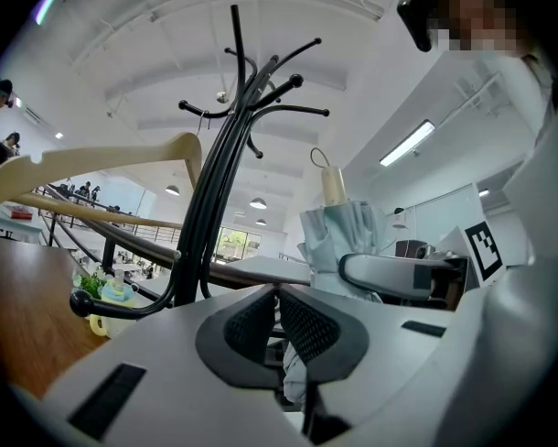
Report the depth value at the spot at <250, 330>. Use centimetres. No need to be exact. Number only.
7
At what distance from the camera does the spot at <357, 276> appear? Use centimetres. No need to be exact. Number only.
10
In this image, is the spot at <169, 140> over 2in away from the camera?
yes
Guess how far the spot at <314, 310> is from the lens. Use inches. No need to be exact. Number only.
3
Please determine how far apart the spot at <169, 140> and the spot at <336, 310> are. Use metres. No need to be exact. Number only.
0.25
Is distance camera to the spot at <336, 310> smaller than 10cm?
yes
